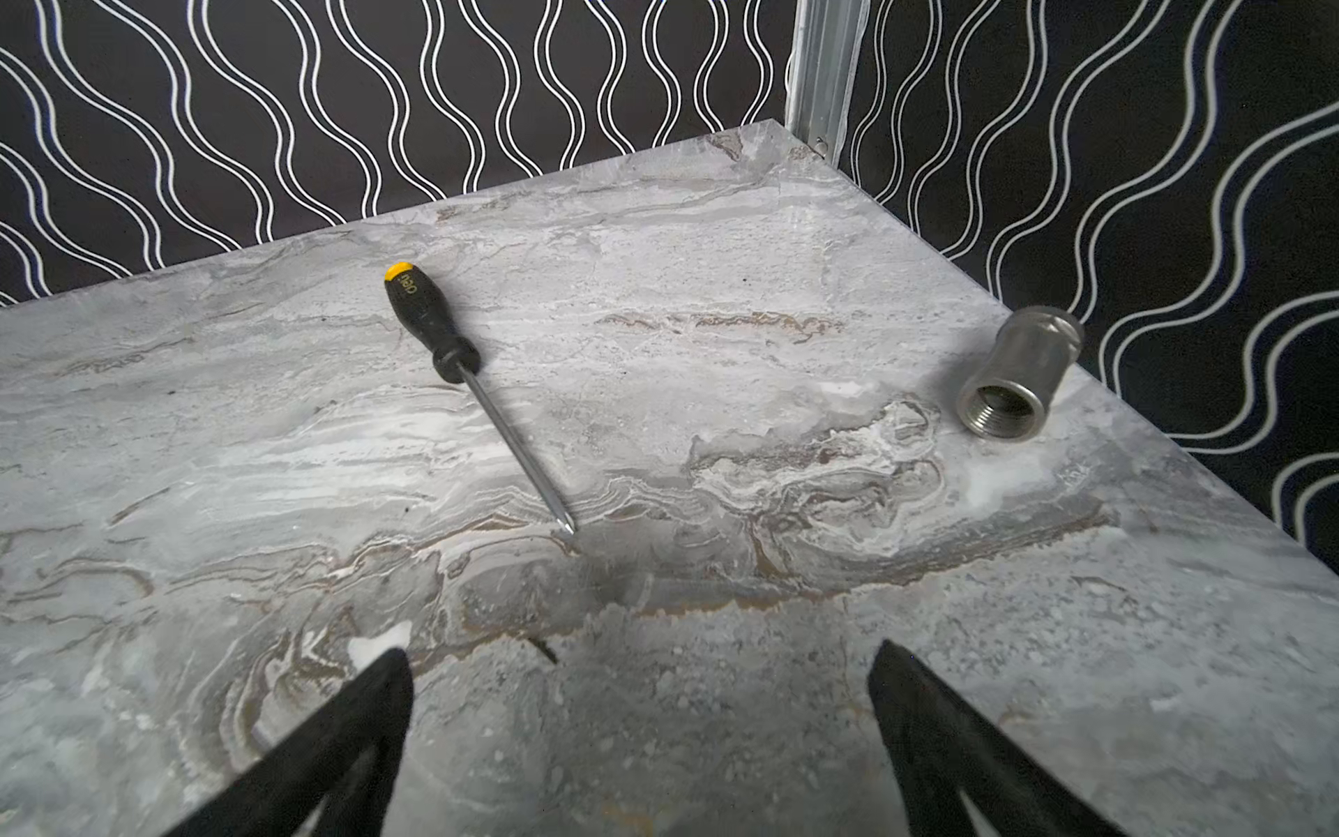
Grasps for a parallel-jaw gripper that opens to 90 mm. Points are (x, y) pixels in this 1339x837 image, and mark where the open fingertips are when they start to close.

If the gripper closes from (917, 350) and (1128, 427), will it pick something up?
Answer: Yes

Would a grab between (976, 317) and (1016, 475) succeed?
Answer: Yes

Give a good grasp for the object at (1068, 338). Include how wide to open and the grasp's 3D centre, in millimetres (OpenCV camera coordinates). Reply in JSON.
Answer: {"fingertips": [[948, 356], [1080, 415]], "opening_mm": 49, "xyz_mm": [149, -10, 192]}

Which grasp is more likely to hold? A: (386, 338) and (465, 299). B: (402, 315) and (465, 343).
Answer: A

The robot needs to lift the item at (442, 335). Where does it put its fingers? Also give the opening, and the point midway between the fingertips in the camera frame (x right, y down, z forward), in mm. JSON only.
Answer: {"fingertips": [[409, 372], [489, 333]], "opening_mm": 42, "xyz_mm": [-102, -28, 241]}

